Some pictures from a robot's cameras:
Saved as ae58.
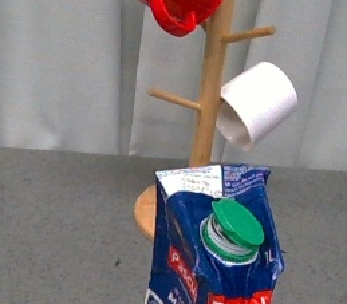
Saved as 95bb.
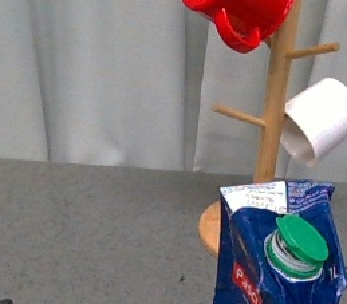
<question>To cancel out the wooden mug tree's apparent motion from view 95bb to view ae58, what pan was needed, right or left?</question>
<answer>left</answer>
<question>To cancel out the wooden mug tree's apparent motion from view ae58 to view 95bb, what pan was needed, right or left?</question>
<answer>right</answer>
